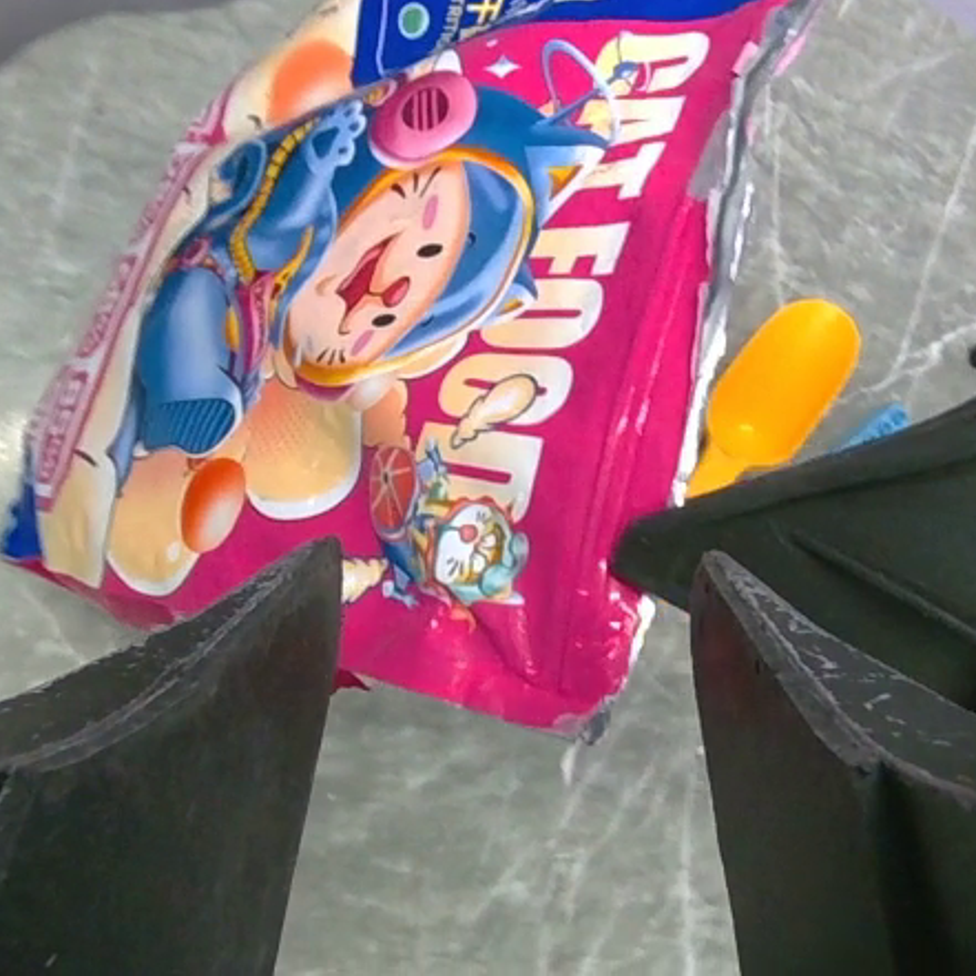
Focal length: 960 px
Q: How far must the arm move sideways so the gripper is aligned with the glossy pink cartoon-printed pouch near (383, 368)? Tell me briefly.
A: 0.038 metres left, approximately.
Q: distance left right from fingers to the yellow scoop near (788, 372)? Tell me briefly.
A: Approximately 0.137 metres right.
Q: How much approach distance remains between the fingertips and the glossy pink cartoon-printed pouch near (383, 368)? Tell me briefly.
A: Estimated 0.088 metres.
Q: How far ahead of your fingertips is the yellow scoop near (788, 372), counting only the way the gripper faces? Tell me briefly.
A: Around 0.301 metres to go.
